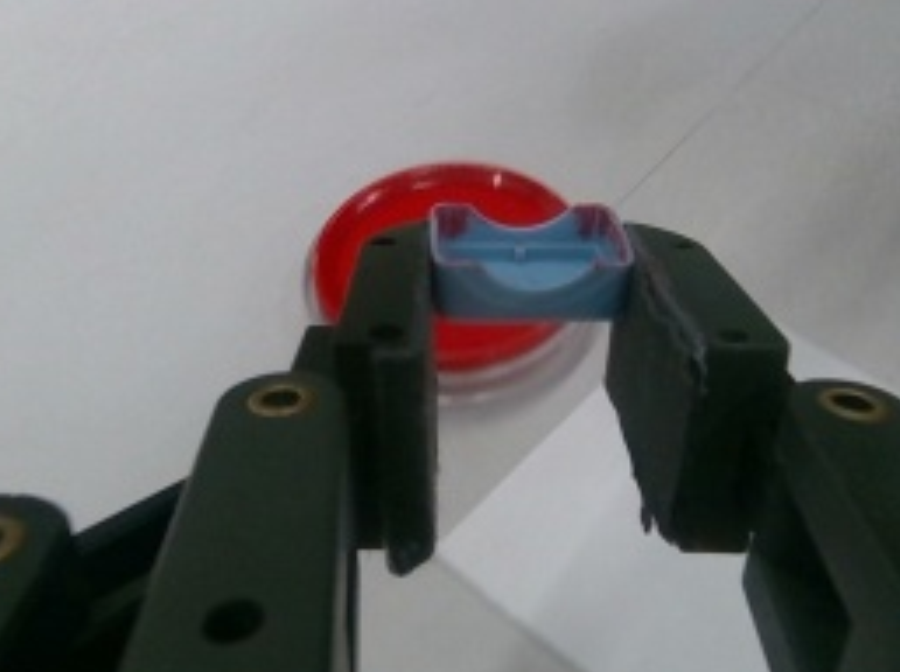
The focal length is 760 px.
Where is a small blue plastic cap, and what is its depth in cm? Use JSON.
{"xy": [530, 264], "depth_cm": 10.8}
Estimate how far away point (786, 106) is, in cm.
26.2
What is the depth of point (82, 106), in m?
0.28
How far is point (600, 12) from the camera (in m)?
0.30
